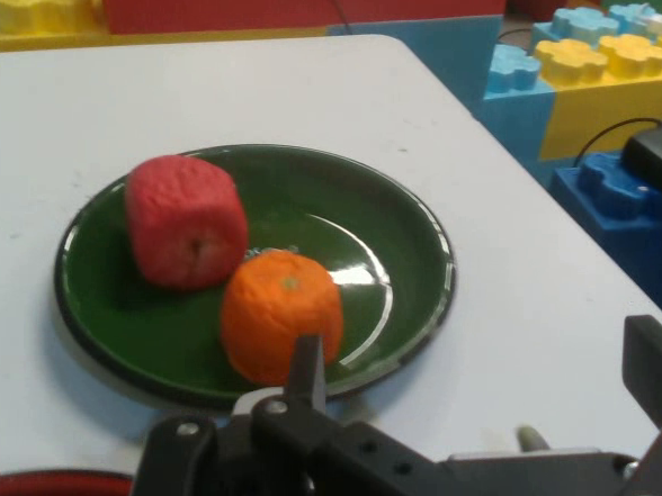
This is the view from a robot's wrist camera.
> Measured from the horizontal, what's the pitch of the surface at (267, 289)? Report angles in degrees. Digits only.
5
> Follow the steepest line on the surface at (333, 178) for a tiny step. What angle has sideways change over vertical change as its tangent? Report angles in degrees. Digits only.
39
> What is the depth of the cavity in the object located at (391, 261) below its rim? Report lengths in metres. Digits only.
0.03
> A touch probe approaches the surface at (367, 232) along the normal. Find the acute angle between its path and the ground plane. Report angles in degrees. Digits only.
54
